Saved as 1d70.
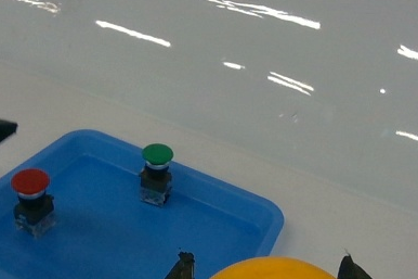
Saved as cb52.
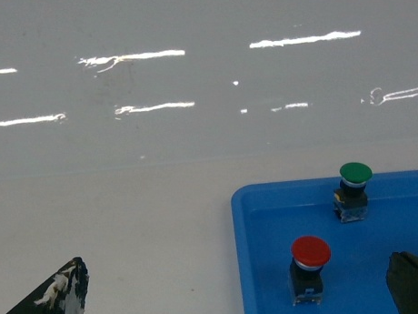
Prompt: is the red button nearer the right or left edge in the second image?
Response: right

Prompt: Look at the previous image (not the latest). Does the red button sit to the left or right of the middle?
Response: left

